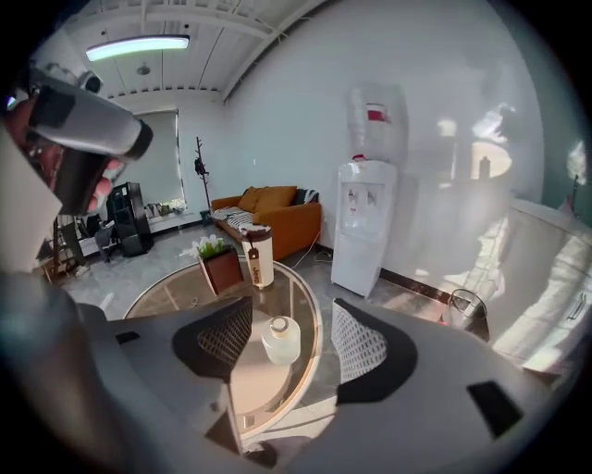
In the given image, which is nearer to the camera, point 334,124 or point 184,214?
point 334,124

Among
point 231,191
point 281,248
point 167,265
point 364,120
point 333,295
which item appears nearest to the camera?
point 364,120

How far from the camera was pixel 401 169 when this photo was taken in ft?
2.332

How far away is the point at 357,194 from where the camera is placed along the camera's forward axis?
0.704 metres

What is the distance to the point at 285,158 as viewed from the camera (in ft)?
4.762

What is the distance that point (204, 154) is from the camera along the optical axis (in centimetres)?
230.6

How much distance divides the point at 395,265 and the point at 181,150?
12.156 ft

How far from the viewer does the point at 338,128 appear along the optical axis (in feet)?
3.044

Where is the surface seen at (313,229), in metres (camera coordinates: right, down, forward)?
(0.167, -0.032, 1.288)

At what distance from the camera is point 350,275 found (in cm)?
88.4

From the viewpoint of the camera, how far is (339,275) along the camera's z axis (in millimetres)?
946

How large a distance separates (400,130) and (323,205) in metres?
0.845

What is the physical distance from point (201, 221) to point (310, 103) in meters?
2.822

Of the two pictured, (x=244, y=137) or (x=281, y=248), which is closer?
(x=281, y=248)

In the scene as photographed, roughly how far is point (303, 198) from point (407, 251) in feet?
3.204

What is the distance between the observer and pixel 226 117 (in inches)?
89.82

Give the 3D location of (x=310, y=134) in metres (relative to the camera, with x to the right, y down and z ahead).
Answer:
(0.139, -0.902, 1.128)

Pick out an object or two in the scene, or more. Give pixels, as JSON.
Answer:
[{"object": "container", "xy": [282, 340]}, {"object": "water dispenser", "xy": [363, 223]}, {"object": "wire bin", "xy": [464, 310]}]
